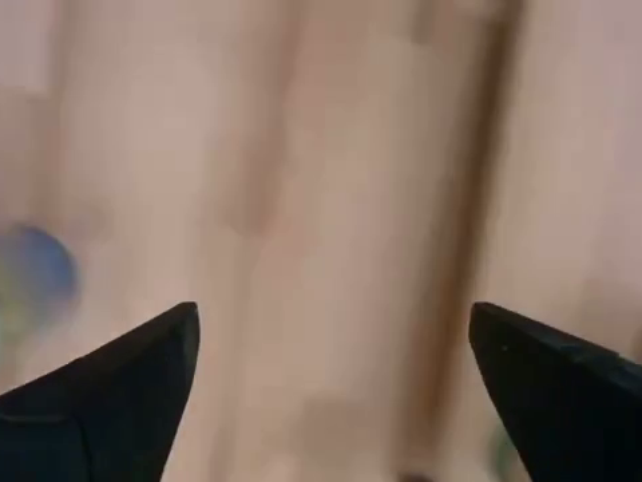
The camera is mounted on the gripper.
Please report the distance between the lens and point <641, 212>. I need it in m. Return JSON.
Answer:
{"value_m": 0.282}
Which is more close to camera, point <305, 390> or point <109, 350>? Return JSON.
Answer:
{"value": "point <109, 350>"}
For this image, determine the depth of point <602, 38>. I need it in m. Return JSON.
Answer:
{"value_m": 0.257}
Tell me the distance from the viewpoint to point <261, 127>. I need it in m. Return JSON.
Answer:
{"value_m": 0.269}
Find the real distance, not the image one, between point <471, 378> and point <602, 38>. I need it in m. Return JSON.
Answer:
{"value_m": 0.214}
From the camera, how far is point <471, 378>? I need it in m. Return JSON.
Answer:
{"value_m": 0.270}
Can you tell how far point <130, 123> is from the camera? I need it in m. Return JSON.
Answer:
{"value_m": 0.253}
